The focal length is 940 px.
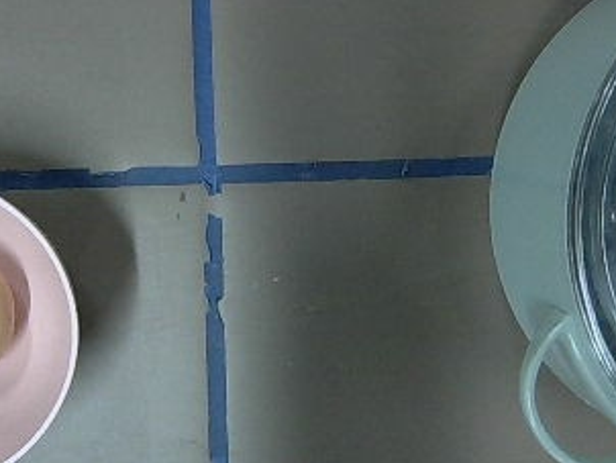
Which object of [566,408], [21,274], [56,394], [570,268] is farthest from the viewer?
[566,408]

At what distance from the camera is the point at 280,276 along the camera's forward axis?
504 mm

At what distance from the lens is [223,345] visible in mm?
507

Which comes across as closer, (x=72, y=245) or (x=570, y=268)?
(x=570, y=268)

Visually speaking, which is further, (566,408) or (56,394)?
(566,408)

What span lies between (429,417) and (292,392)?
0.075m

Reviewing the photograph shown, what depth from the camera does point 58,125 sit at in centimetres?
49.0

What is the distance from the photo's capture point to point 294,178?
1.638 feet

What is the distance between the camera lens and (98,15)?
484mm

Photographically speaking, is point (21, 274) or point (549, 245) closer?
point (549, 245)

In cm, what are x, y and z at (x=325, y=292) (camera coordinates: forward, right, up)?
(50.7, 0.9, -3.3)

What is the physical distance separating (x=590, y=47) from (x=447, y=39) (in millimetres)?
105

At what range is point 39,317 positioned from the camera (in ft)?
1.582

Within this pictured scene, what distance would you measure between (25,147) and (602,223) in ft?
0.953

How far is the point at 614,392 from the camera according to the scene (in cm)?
38.2

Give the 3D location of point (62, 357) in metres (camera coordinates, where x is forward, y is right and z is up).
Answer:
(0.454, -0.118, -0.061)

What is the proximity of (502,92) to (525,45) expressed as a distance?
27 mm

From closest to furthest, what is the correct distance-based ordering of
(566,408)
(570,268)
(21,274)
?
(570,268), (21,274), (566,408)

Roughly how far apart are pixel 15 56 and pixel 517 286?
280mm

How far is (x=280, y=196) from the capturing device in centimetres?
50.0

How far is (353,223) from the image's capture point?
503 millimetres

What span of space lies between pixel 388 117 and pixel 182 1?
0.124 metres

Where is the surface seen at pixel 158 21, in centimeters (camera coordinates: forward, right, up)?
(48.6, -7.8, 11.0)
